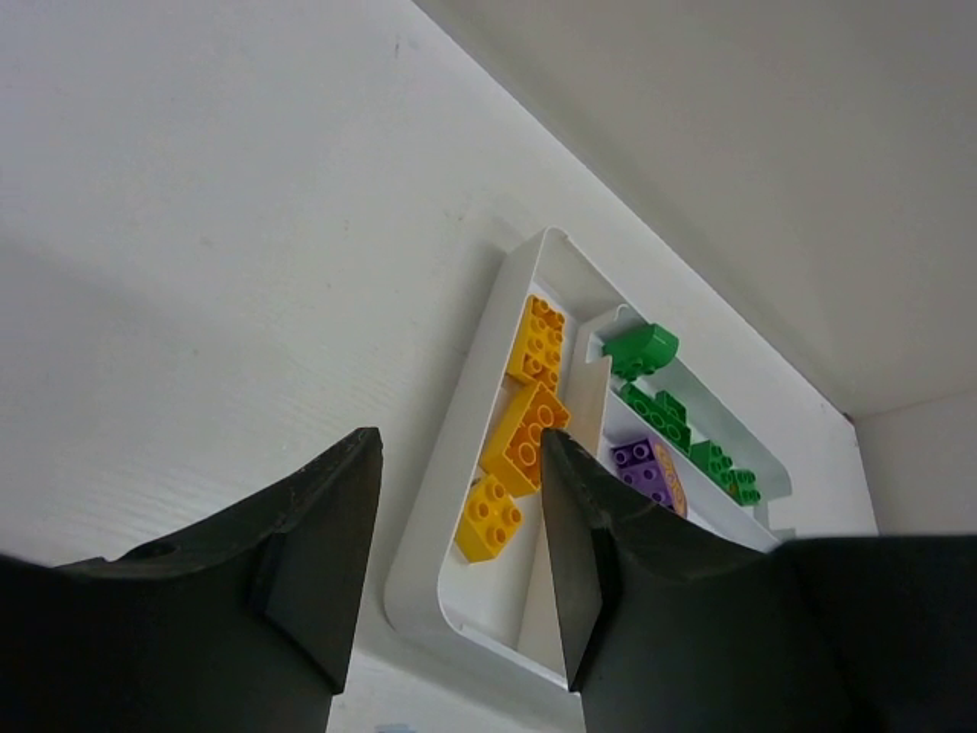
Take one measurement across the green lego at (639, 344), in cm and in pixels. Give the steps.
True size ≈ 3.5 cm
Edge pixels: (632, 329), (653, 371)
Size in the image = sqrt((653 - 632)^2 + (371 - 329)^2) = 47 px
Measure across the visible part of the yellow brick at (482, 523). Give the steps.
True size ≈ 3.7 cm
Edge pixels: (459, 547), (510, 496)
Size in the image = sqrt((510 - 459)^2 + (547 - 496)^2) = 72 px
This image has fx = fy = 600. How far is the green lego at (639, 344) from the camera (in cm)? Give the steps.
Distance = focal length * true size / size in the image = 600 * 3.5 / 47 = 44.7 cm
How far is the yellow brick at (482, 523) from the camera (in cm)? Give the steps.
Distance = focal length * true size / size in the image = 600 * 3.7 / 72 = 30.8 cm
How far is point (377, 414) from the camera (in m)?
0.303
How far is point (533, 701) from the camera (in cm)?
30.6
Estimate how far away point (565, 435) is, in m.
0.136
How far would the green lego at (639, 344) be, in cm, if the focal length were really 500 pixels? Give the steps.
Distance = focal length * true size / size in the image = 500 * 3.5 / 47 = 37.2 cm
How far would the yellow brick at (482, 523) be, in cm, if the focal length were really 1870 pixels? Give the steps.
Distance = focal length * true size / size in the image = 1870 * 3.7 / 72 = 96.1 cm
